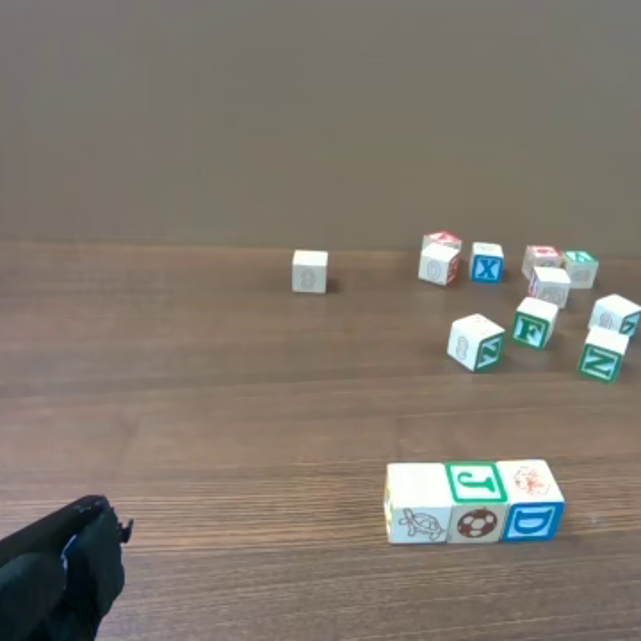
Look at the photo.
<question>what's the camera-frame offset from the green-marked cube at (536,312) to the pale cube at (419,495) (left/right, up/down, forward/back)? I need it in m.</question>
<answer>Left: 0.103 m; down: 0.098 m; back: 0.185 m</answer>
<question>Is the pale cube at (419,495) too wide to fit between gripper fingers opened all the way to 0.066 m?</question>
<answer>Nope</answer>
